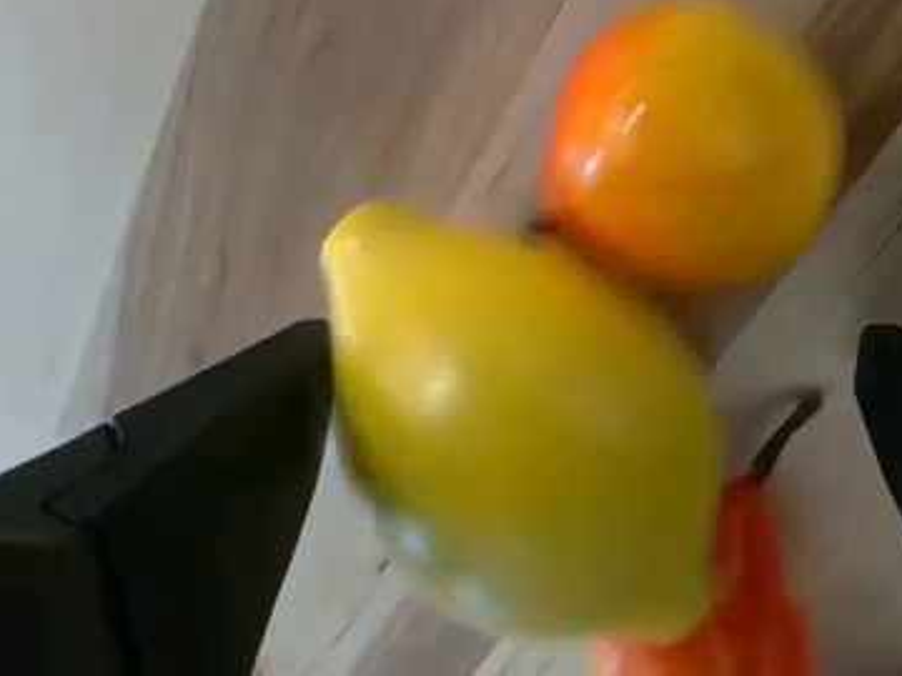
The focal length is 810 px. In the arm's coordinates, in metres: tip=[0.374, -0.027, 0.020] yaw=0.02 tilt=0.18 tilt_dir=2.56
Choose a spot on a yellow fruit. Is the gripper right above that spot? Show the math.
Yellow fruit: at (517, 429)
Going straight down, the gripper lands at: (596, 373)
Error right in the image ≈ -0.006 m
Error up in the image ≈ 0.005 m (measured in the arm's xy plane; from this camera angle, the point appears below the landing spot)
Image right, in the arm's axes = (cos(yaw), sin(yaw)) = (cos(0.02), sin(0.02)) = (1.000, 0.020)
Image up, in the arm's axes = (-sin(yaw), cos(yaw)) = (-0.020, 1.000)
Move = error right × image right + error up × image up = -0.006 × (1.000, 0.020) + 0.005 × (-0.020, 1.000) = (-0.006, 0.005) m
Goal = tip + move = (0.374, -0.027) + (-0.006, 0.005) = (0.368, -0.022) m
Length of the move = √((-0.006)² + 0.005²) = 0.008 m
Lined up (within 0.02 m)? 0.008 < 0.02, so yes
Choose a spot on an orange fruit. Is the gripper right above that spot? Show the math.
Orange fruit: at (690, 143)
Going straight down, the gripper lands at: (596, 373)
Error right in the image ≈ 0.011 m
Error up in the image ≈ 0.034 m
Image right, in the arm's axes = (cos(yaw), sin(yaw)) = (cos(0.02), sin(0.02)) = (1.000, 0.020)
Image up, in the arm's axes = (-sin(yaw), cos(yaw)) = (-0.020, 1.000)
Move = error right × image right + error up × image up = 0.011 × (1.000, 0.020) + 0.034 × (-0.020, 1.000) = (0.010, 0.034) m
Goal = tip + move = (0.374, -0.027) + (0.010, 0.034) = (0.384, 0.007) m
Length of the move = √(0.010² + 0.034²) = 0.035 m
Lined up (within 0.02 m)? 0.035 ≥ 0.02, so no
